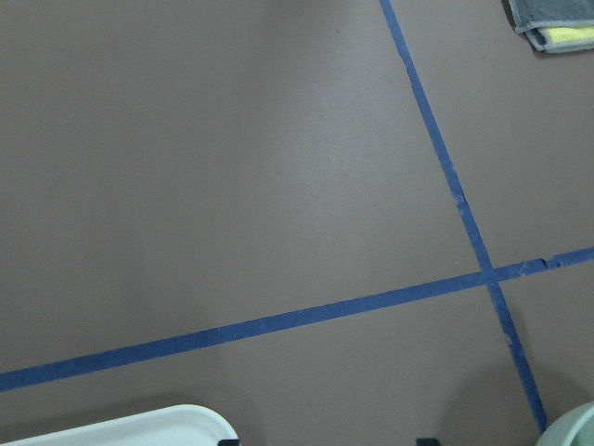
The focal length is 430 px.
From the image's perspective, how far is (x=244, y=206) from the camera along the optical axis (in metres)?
0.29

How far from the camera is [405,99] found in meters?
0.35

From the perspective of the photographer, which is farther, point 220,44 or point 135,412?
point 220,44

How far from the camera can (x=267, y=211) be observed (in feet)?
0.97

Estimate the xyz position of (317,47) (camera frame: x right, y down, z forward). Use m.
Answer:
(0.017, -0.144, 0.350)

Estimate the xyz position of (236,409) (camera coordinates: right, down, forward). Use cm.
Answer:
(-3.6, 10.8, 25.3)

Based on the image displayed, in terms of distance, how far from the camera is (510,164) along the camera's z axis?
1.127ft

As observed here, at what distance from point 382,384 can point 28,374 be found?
208 millimetres

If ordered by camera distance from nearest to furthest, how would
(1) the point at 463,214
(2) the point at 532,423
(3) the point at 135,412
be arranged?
(3) the point at 135,412
(2) the point at 532,423
(1) the point at 463,214

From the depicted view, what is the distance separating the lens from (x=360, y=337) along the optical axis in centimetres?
27.9

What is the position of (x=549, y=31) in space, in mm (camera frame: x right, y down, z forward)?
(227, -175, 387)

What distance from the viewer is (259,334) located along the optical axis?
26.9 centimetres

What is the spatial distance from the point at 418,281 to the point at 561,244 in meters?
0.12

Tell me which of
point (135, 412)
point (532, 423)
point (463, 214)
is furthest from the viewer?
point (463, 214)

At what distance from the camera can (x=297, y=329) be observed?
0.27 metres

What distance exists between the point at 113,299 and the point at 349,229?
0.521ft

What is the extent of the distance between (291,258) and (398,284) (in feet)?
0.25

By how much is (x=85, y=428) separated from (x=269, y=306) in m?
0.12

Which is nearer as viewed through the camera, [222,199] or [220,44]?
[222,199]

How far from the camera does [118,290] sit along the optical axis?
26.4cm

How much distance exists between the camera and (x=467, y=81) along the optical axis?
0.36m

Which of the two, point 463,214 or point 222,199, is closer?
point 222,199

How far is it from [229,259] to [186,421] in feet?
0.32
